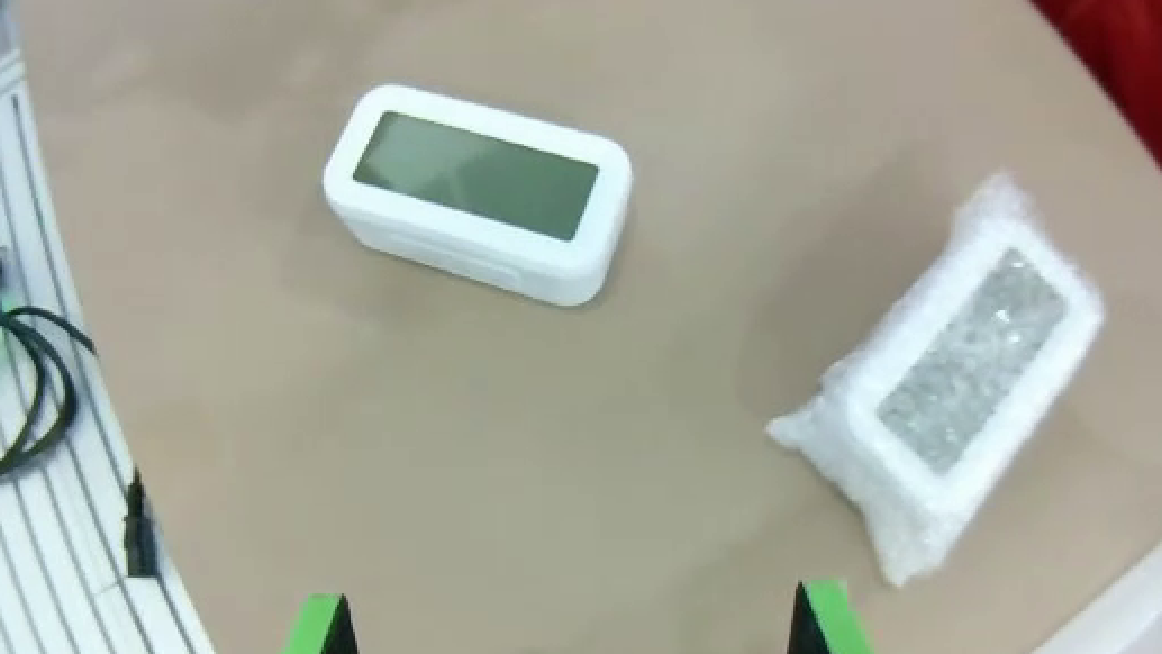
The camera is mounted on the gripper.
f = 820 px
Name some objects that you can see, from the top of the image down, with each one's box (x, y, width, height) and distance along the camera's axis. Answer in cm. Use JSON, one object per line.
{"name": "white digital clock", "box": [324, 85, 308, 221], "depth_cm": 35.7}
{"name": "bubble-wrapped white device", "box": [769, 175, 335, 412], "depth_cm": 31.4}

